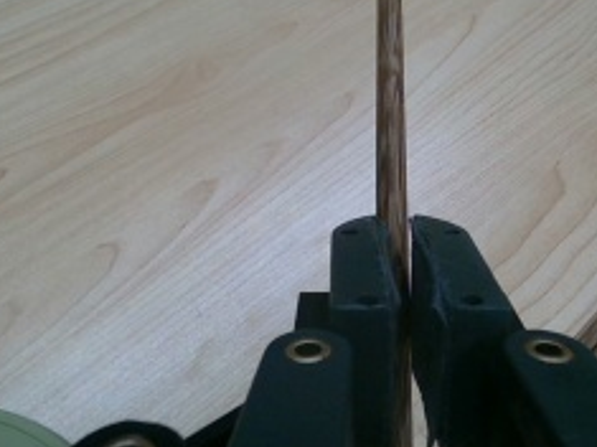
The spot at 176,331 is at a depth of 22 centimeters.
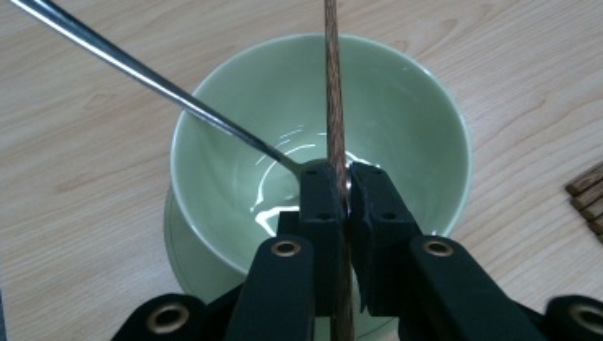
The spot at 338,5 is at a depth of 29 centimeters.
